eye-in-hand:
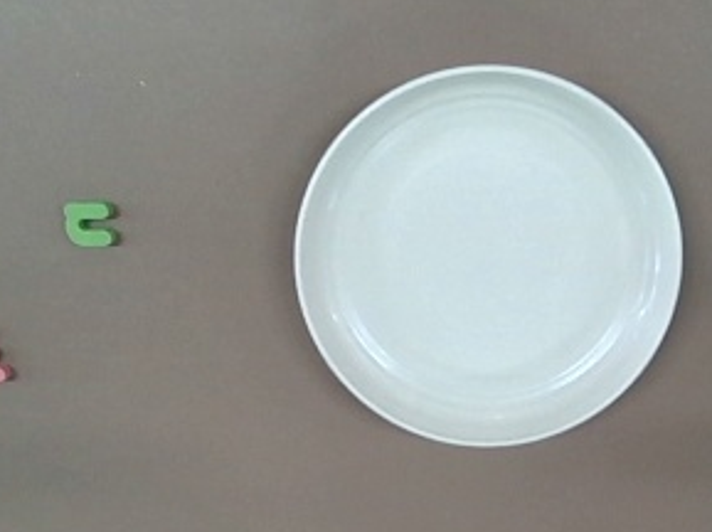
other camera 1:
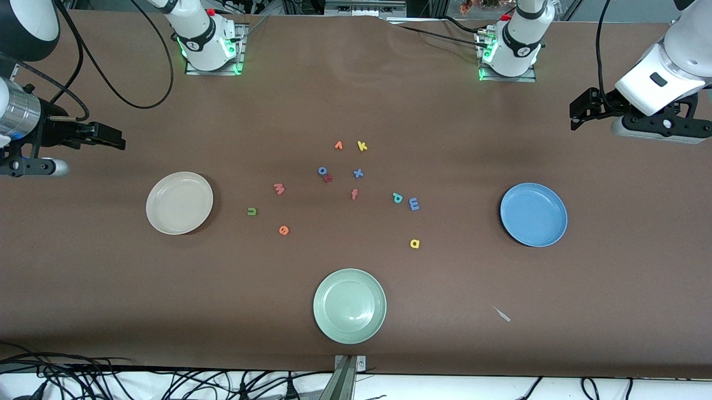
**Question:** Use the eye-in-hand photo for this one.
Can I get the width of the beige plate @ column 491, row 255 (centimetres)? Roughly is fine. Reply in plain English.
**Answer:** Probably around 20 cm.

